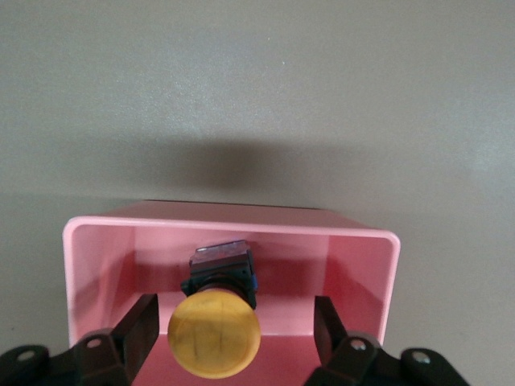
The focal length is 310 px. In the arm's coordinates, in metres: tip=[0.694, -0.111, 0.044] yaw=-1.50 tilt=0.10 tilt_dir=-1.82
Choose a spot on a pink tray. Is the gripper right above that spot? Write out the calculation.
Pink tray: at (131, 251)
Where the gripper would land: (239, 307)
Gap right in the image ≈ -0.065 m
Gap up in the image ≈ 0.021 m
Image right, in the arm's axes = (cos(yaw), sin(yaw)) = (cos(-1.50), sin(-1.50)) = (0.071, -0.997)
Image up, in the arm's axes = (-sin(yaw), cos(yaw)) = (0.997, 0.071)
Move = gap right × image right + gap up × image up = -0.065 × (0.071, -0.997) + 0.021 × (0.997, 0.071) = (0.016, 0.066) m
Goal = tip + move = (0.694, -0.111) + (0.016, 0.066) = (0.710, -0.045) m
Distance to move = √(0.016² + 0.066²) = 0.068 m
Lined up (within 0.02 m)? 0.068 ≥ 0.02, so no
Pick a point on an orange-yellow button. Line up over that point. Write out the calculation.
Orange-yellow button: at (213, 327)
Where the gripper would land: (239, 307)
Gap right in the image ≈ -0.011 m
Gap up in the image ≈ 0.012 m (measured parallel to the ground, though from here the point appears below the landing spot)
Image right, in the arm's axes = (cos(yaw), sin(yaw)) = (cos(-1.50), sin(-1.50)) = (0.071, -0.997)
Image up, in the arm's axes = (-sin(yaw), cos(yaw)) = (0.997, 0.071)
Move = gap right × image right + gap up × image up = -0.011 × (0.071, -0.997) + 0.012 × (0.997, 0.071) = (0.011, 0.012) m
Goal = tip + move = (0.694, -0.111) + (0.011, 0.012) = (0.705, -0.099) m
Distance to move = √(0.011² + 0.012²) = 0.016 m
Already lined up (within 0.02 m)? 0.016 < 0.02, so yes
